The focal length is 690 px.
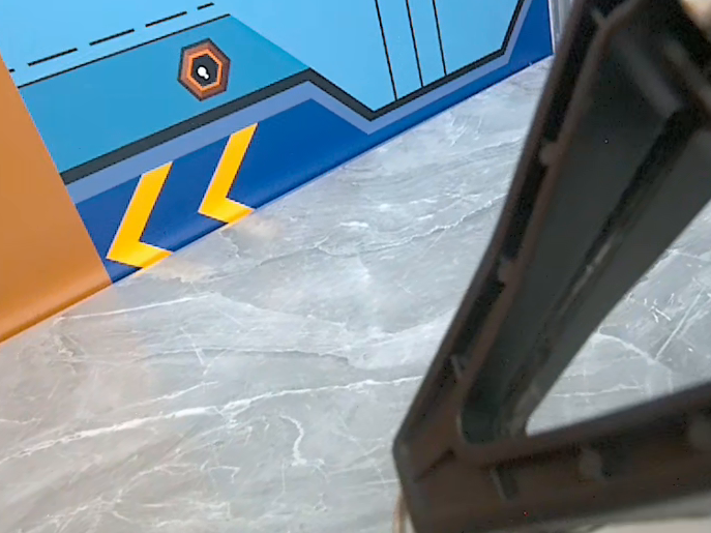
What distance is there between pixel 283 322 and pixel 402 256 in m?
0.10

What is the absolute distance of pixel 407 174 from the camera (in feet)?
2.06

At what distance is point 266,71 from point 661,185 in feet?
1.97

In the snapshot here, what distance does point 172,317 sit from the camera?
1.735ft

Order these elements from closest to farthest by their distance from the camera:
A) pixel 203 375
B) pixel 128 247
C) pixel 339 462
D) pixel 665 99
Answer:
1. pixel 665 99
2. pixel 339 462
3. pixel 203 375
4. pixel 128 247

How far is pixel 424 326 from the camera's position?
445 millimetres

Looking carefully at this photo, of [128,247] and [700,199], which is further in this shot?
[128,247]

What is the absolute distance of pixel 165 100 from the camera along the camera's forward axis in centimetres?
61.3

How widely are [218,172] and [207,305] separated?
0.17 metres

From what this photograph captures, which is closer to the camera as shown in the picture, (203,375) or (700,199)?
(700,199)

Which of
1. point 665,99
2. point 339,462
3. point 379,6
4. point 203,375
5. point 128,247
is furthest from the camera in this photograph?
point 379,6

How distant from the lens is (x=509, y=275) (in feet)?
0.28

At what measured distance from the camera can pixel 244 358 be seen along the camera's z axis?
0.47 meters

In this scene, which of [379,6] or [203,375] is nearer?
[203,375]

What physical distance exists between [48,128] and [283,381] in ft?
0.91

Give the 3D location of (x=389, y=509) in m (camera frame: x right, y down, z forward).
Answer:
(0.019, 0.110, 0.338)

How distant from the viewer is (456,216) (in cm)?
54.9

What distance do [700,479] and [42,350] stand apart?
1.763 feet

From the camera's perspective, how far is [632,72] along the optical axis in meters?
0.07

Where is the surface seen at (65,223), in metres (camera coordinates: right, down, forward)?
(-0.219, -0.032, 0.598)

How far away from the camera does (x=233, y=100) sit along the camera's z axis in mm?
644

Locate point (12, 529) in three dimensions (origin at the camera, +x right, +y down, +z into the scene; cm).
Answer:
(-17.1, 12.8, 39.8)

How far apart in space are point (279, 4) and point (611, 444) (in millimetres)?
626
